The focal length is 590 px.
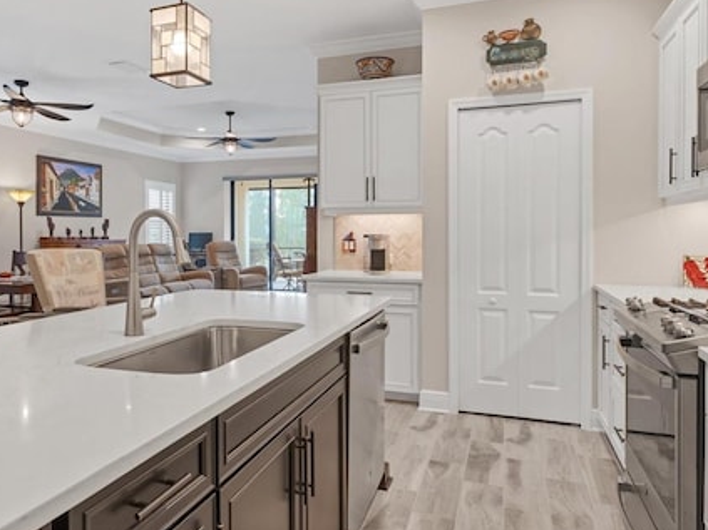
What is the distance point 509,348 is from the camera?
398cm

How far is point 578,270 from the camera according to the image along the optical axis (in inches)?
151

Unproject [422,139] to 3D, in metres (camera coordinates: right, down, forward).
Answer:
(0.47, -0.88, 4.17)

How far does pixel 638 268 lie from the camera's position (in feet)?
12.2

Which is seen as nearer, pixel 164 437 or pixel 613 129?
pixel 164 437

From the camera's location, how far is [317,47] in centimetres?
502

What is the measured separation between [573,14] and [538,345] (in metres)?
2.12

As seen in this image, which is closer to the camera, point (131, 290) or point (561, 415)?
point (131, 290)

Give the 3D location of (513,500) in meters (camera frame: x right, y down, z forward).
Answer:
(0.72, 1.08, 2.80)

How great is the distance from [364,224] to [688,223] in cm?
231

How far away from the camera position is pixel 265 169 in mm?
11083

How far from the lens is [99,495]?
82 cm

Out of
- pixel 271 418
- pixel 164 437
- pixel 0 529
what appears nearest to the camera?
pixel 0 529

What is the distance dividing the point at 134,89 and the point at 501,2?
435 cm

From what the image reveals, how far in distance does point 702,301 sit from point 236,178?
30.7 feet

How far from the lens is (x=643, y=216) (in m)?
3.72

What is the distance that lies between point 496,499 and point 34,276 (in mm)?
2452

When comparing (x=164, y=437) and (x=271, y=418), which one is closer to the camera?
(x=164, y=437)

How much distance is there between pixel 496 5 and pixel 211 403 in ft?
12.1

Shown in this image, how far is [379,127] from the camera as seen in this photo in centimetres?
454

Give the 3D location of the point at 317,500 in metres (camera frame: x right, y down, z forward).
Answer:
(-0.12, 0.73, 1.84)

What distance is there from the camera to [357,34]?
4.76m

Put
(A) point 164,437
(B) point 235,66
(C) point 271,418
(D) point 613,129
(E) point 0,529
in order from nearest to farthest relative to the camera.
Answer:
1. (E) point 0,529
2. (A) point 164,437
3. (C) point 271,418
4. (D) point 613,129
5. (B) point 235,66
